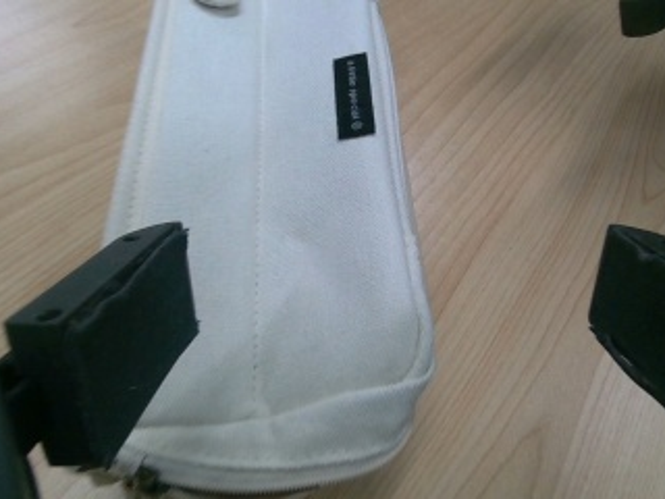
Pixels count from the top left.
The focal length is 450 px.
The point at <555, 28> is at a depth of 287 millimetres.
Of the point at <503, 152> and the point at <84, 389>, the one farther from the camera is the point at <503, 152>.
The distance separating the point at <555, 28> and the point at <84, 389> is roughly 332 millimetres.
The range from the camera to the point at <171, 148> is 198 millimetres.
The point at <296, 150> and the point at <597, 181> differ in depth, and the closer of them is the point at <296, 150>.
The distance from the camera to the point at <254, 217> comes out to 180 millimetres.
